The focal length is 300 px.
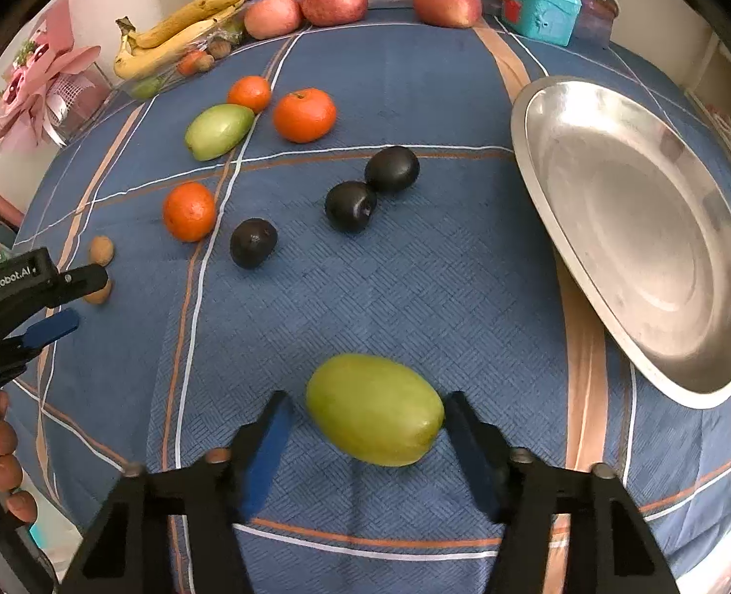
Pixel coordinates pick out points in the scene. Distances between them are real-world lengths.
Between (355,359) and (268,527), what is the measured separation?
0.096 m

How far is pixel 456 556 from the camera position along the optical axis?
9.4 centimetres

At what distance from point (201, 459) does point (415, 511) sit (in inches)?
3.57

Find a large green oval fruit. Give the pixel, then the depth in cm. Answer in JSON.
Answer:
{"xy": [375, 409], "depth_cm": 9.4}

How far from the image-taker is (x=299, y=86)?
20.2 centimetres

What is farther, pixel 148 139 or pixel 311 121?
pixel 148 139

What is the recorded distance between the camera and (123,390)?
0.459 feet

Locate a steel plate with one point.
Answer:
(702,399)

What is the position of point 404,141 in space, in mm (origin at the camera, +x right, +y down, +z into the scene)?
(24, -95, 167)

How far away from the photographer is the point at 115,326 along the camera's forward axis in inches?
6.14

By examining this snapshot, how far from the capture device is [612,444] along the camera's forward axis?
0.098 metres

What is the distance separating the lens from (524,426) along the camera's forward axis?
11.1 centimetres

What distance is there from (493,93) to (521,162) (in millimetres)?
106

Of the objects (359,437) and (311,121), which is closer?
(359,437)

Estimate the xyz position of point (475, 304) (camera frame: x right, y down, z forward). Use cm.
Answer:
(5.0, 0.3, 13.1)

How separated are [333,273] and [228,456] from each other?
9.6 centimetres

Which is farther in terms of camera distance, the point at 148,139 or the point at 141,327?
the point at 148,139

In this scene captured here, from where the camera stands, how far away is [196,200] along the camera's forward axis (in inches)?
5.63

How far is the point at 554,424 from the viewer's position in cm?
10.8
